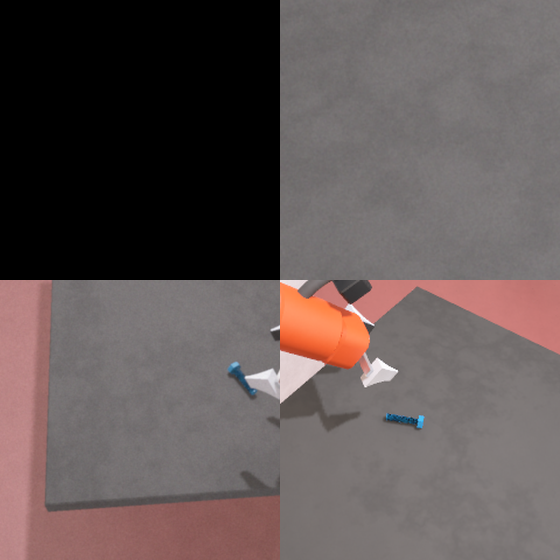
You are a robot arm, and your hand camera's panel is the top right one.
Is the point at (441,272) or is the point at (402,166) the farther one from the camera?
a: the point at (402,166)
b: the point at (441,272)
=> a: the point at (402,166)
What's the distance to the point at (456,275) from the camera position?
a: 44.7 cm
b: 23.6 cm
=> b: 23.6 cm
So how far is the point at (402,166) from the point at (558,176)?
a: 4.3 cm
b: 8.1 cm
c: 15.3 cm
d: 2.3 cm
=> b: 8.1 cm
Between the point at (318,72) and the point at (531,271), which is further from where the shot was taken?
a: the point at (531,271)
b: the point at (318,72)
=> b: the point at (318,72)
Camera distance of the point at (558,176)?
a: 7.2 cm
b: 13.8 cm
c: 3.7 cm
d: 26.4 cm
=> d: 26.4 cm
